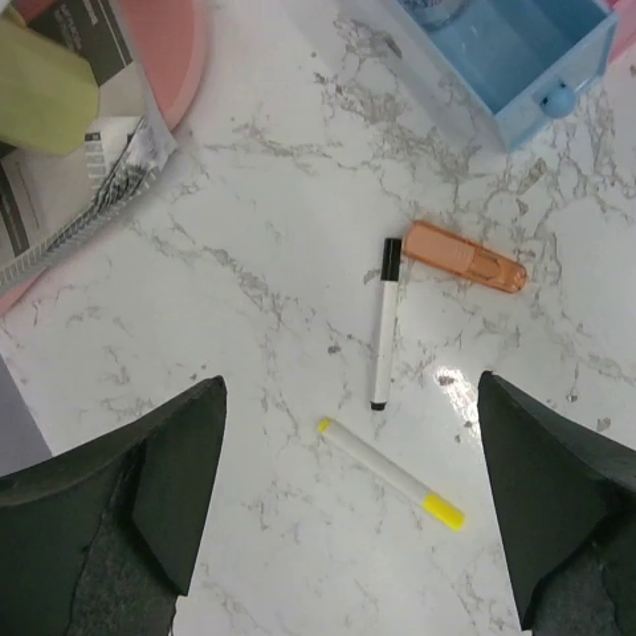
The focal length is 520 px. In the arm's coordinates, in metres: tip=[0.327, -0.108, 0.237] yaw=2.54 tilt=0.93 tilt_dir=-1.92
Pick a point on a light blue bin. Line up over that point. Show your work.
Light blue bin: at (526, 56)
Where the gripper would land: (461, 349)
Gap right in the picture ≈ 0.046 m
Gap up in the picture ≈ 0.192 m
Picture right, in the arm's axes = (cos(yaw), sin(yaw)) = (cos(2.54), sin(2.54)) = (-0.824, 0.566)
Picture up, in the arm's axes = (-sin(yaw), cos(yaw)) = (-0.566, -0.824)
Move = gap right × picture right + gap up × picture up = 0.046 × (-0.824, 0.566) + 0.192 × (-0.566, -0.824) = (-0.147, -0.132) m
Target = tip + move = (0.327, -0.108) + (-0.147, -0.132) = (0.180, -0.240) m
Distance to move = √((-0.147)² + (-0.132)²) = 0.198 m
Already lined up (within 0.02 m)? 0.198 ≥ 0.02, so no
